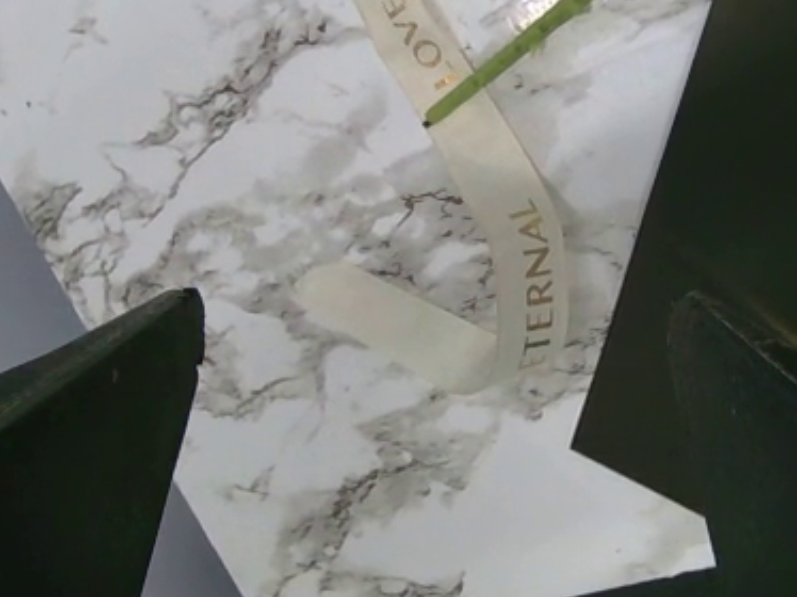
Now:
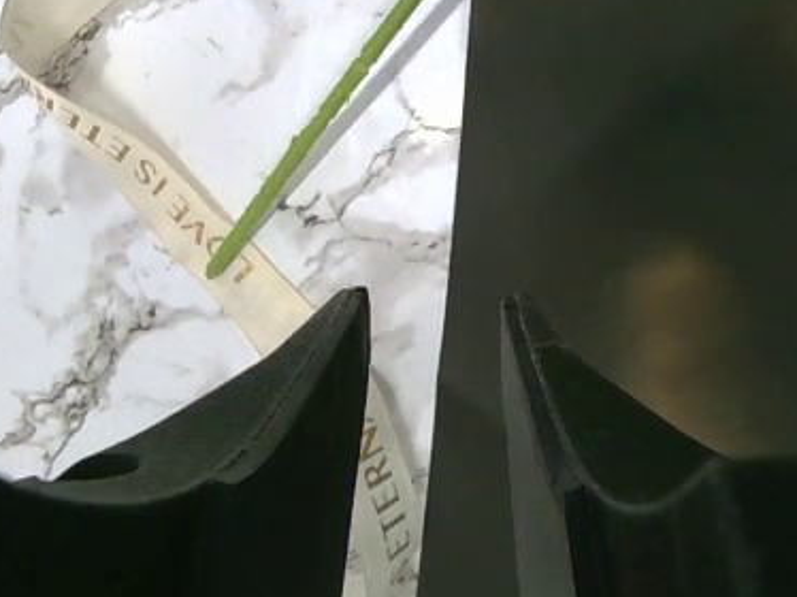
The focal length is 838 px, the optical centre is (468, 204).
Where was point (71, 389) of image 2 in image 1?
[222, 96]
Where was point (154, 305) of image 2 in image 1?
[326, 21]
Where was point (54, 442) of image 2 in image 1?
[193, 148]
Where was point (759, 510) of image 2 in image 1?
on the gripper
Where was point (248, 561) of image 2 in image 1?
on the gripper
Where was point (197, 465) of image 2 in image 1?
on the gripper
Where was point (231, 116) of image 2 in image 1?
out of view
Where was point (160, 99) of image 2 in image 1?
out of view
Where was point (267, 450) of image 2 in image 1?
on the gripper
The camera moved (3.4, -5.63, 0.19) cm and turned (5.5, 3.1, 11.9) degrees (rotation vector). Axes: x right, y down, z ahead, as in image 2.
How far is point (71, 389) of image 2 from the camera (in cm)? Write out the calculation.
Match in image 1: (222, 96)
Lens distortion: small
With the camera's turn undone = (222, 96) rotated by (-5.5, -3.1, -11.9) degrees = (165, 234)
Shift in y = 234 - 389 = -155 px
Pixels from centre = 234 - 204 = 30 px
Depth = (focal length · move down - pixels from centre · move ahead) / shift = (838 · (-5.63) - 30 · 0.19) / (-155) = (-4717.94 - 5.7) / (-155) = -4723.64 / (-155) = 30.5 cm
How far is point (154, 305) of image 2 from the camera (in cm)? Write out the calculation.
Match in image 1: (326, 21)
Lens distortion: small
With the camera's turn undone = (326, 21) rotated by (-5.5, -3.1, -11.9) degrees = (255, 139)
Shift in y = 139 - 305 = -166 px
Pixels from centre = 139 - 204 = -65 px
Depth = (focal length · move down - pixels from centre · move ahead) / shift = (838 · (-5.63) - (-65) · 0.19) / (-166) = (-4717.94 - (-12.35)) / (-166) = -4705.59 / (-166) = 28.3 cm
